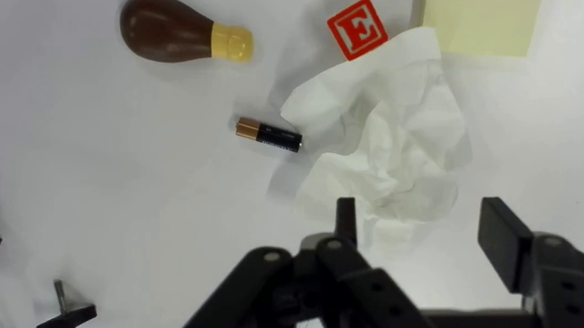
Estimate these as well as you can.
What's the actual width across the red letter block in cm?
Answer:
3.0
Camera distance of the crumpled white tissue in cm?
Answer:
30.7
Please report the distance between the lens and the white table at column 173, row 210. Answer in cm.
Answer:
33.2
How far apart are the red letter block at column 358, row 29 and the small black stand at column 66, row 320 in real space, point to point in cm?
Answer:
33.9
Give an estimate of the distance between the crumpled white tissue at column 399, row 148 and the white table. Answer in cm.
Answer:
19.1
